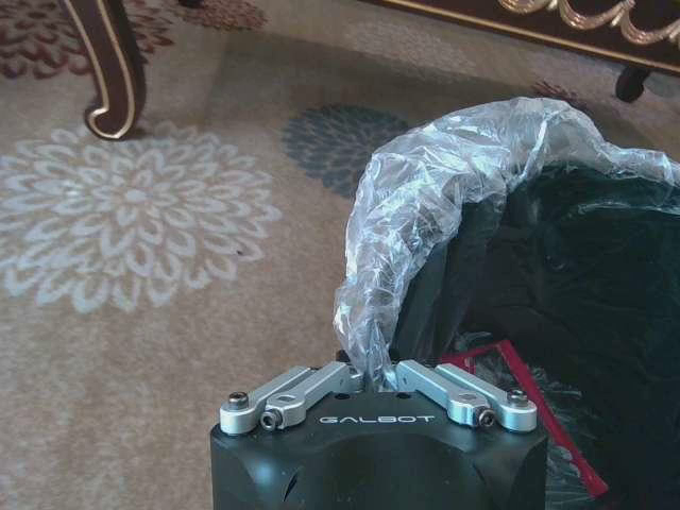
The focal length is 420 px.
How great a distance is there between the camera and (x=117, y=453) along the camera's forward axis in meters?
0.423

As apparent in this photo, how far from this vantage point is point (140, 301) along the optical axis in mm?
543

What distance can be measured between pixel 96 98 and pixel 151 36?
44.7 cm

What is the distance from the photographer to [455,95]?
3.997 ft

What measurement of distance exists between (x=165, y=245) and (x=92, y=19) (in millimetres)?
344

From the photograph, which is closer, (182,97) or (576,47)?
(576,47)

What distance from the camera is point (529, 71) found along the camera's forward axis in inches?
59.43

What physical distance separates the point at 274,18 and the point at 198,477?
1.316m

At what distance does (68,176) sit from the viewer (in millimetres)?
659

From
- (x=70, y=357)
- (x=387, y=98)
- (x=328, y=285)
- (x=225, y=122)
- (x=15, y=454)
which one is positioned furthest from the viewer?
(x=387, y=98)

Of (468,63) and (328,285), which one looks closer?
(328,285)

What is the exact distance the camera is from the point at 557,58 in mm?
1696

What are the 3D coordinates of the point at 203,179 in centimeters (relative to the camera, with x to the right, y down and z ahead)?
(-24.3, -14.4, 72.8)

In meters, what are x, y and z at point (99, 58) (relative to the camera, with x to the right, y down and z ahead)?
(-0.378, -0.314, 0.641)

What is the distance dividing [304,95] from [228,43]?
0.974ft

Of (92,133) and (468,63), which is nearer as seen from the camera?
(92,133)

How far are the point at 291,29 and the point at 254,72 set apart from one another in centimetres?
34.9

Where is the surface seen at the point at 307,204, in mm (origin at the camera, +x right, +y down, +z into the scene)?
(-63, -102, 746)

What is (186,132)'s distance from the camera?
0.805 m

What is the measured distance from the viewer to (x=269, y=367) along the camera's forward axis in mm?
524

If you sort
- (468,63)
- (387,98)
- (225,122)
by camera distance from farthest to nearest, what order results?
(468,63)
(387,98)
(225,122)

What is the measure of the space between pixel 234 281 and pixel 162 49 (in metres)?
0.732

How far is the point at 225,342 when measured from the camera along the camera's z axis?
0.533 meters
